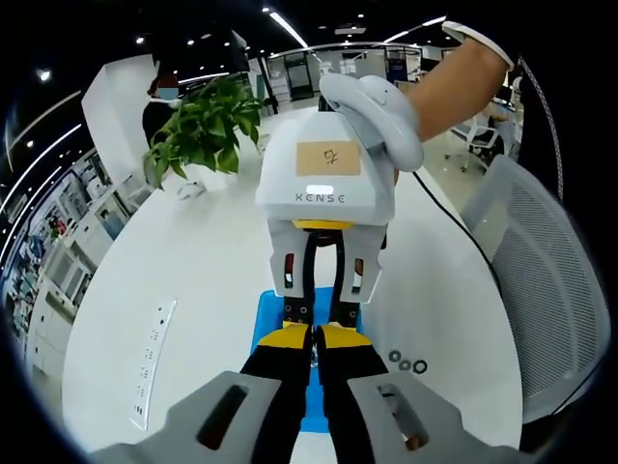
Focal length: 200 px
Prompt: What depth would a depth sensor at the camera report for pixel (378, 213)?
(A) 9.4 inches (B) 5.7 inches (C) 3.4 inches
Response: C

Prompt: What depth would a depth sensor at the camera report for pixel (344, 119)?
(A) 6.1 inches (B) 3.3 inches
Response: B

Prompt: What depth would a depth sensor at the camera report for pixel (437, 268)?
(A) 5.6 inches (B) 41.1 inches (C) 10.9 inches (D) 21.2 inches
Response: C

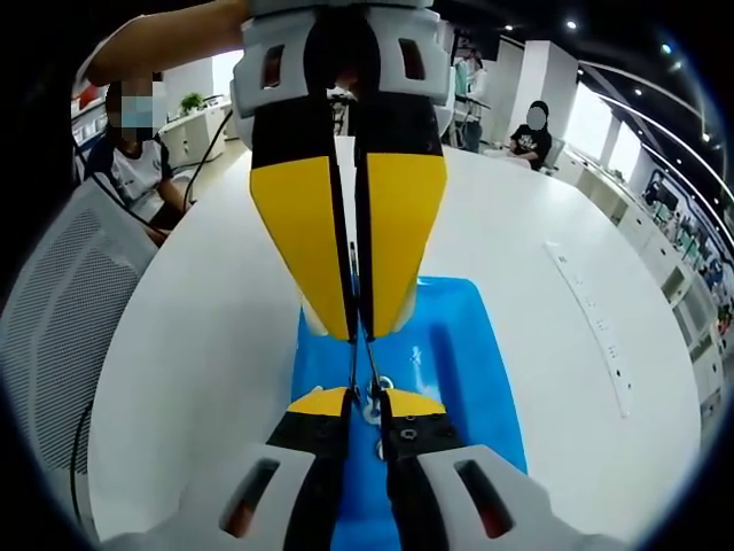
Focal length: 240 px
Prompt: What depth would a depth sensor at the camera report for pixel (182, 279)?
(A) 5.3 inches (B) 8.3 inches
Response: B

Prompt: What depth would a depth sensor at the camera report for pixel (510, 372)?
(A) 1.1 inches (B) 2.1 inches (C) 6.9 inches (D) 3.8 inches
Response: C

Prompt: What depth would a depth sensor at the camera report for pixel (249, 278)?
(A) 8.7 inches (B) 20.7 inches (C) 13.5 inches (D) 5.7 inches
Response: A

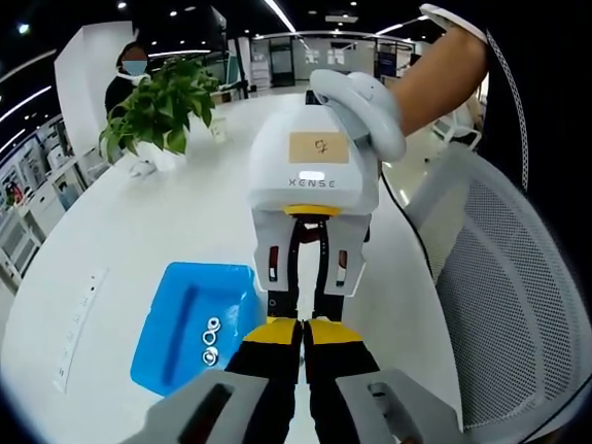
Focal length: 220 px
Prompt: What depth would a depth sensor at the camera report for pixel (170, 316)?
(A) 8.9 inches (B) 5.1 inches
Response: A

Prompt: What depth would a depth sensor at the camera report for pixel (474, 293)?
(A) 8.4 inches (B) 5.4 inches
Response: A

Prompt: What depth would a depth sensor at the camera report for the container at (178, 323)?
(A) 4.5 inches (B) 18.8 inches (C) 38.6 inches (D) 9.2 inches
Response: D

